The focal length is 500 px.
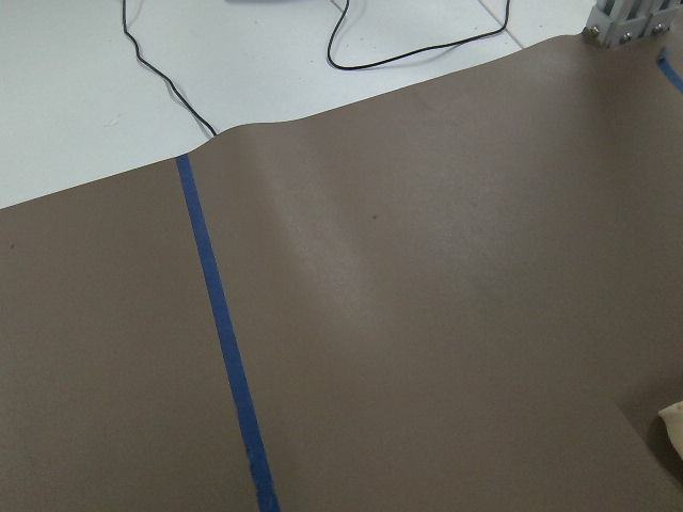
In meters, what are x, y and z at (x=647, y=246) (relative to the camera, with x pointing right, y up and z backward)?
(0.200, 0.008, -0.325)

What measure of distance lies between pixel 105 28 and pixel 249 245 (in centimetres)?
52.2

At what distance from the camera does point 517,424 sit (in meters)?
0.27

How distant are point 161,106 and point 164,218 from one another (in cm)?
28.0

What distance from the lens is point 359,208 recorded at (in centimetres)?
35.8

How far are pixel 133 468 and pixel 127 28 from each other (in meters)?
0.61

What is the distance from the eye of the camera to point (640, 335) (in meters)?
0.29

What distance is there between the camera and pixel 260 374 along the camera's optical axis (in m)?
0.30

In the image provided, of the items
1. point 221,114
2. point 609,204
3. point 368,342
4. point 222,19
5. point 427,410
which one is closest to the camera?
point 427,410

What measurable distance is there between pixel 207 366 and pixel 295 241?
0.334 ft

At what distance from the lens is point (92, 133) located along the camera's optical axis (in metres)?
0.57

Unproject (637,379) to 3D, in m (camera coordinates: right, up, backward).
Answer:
(0.168, -0.068, -0.281)

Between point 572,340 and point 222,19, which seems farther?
point 222,19

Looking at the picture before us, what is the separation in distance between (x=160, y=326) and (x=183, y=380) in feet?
0.14

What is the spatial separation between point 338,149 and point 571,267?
0.620ft

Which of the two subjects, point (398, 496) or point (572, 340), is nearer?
point (398, 496)

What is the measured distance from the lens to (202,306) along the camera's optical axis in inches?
12.77

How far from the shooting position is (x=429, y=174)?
370mm

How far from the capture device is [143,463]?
27.6 cm

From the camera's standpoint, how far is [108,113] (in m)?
0.59

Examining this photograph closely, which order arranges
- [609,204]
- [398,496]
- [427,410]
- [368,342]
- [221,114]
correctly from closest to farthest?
1. [398,496]
2. [427,410]
3. [368,342]
4. [609,204]
5. [221,114]

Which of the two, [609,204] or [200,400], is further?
[609,204]

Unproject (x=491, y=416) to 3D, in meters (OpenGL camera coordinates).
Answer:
(0.083, -0.088, -0.276)
